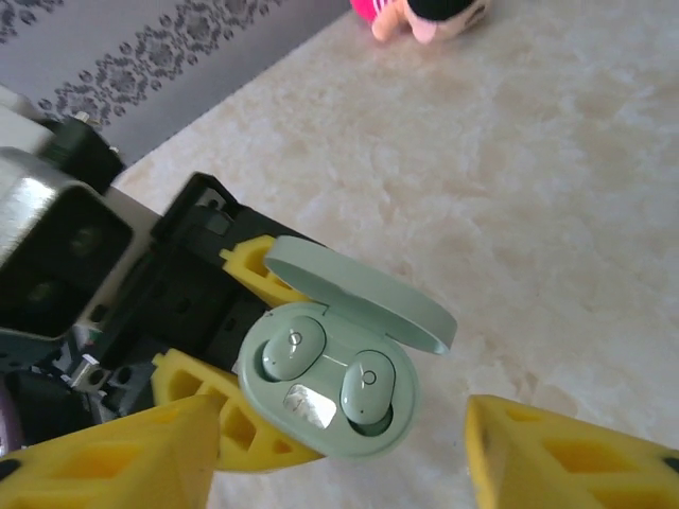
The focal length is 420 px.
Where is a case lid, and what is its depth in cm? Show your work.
Position in the image: (354, 288)
Edges: (269, 250), (454, 336)
Apparent size = √((454 − 269)² + (336 − 250)²) = 204 px
Real size ≈ 5.6 cm
Distance from the camera = focal length × real size / apparent size = 420 × 5.6 / 204 = 11.5 cm
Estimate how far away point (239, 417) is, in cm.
13.5
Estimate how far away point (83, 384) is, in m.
0.153
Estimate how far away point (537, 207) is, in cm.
35.7
